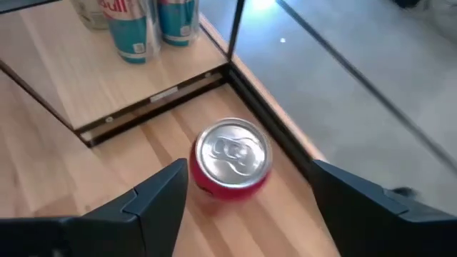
- What distance separates the red beverage can from the camera? No need to be exact. Tell me briefly.
- The distance from the camera to the red beverage can is 7 inches.
